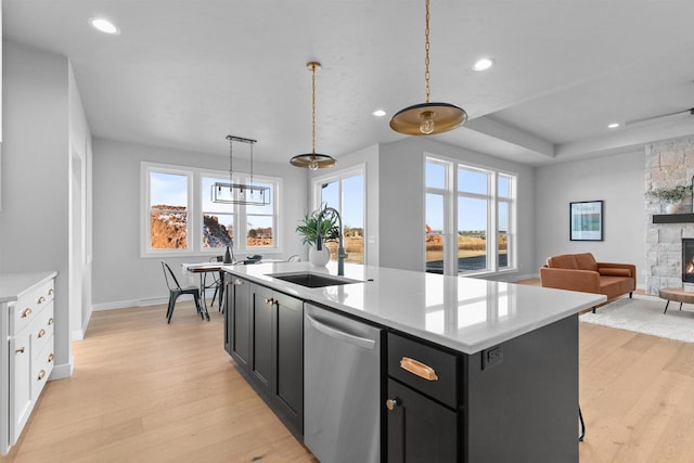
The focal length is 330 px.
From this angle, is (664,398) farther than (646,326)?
No

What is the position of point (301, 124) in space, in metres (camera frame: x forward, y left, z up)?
(4.66, 0.63, 1.50)

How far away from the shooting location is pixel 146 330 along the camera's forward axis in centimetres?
408

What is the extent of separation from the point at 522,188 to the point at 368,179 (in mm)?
4518

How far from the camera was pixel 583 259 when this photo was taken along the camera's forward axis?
5.77 meters

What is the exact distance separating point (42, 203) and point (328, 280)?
7.83 feet

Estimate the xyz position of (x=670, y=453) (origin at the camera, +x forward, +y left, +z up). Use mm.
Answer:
(1771, -1724, -1184)

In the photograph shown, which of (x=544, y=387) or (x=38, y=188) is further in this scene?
(x=38, y=188)

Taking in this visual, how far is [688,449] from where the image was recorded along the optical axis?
1.80 metres

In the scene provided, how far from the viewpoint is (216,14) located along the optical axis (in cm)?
230

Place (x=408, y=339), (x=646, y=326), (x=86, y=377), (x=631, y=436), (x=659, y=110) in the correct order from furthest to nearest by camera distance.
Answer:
(x=659, y=110) → (x=646, y=326) → (x=86, y=377) → (x=631, y=436) → (x=408, y=339)

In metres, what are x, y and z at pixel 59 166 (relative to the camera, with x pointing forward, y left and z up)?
(2.71, 2.34, 0.53)

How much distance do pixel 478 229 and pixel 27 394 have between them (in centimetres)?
724

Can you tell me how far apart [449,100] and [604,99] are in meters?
2.69

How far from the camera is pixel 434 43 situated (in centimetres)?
265

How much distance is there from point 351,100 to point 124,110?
108 inches

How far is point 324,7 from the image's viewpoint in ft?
7.35

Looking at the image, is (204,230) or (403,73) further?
(204,230)

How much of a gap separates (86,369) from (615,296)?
6.72 m

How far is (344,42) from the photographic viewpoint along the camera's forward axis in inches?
104

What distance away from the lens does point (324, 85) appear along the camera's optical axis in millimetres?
3410

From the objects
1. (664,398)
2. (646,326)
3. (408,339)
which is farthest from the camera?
(646,326)

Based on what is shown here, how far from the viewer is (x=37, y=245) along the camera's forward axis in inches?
105
